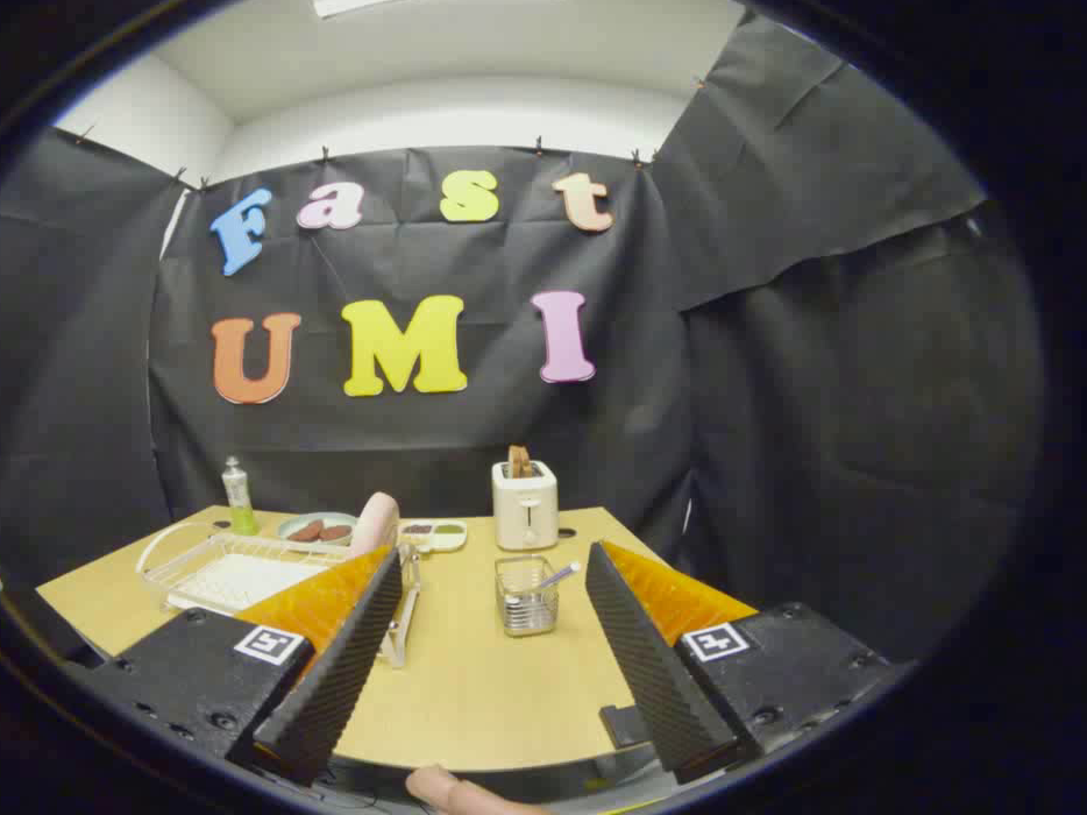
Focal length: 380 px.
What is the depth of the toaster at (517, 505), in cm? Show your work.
Physical span ~ 12.4 cm
Endpoints: (494, 507), (558, 503)
Span in pixels = sqrt((558 - 494)**2 + (507 - 503)**2) = 64 px
Distance = focal length * physical span / span in pixels = 380 * 12.4 / 64 = 73.6 cm
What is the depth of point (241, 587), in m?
0.44
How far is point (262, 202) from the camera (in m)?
0.93
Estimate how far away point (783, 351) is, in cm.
62.8
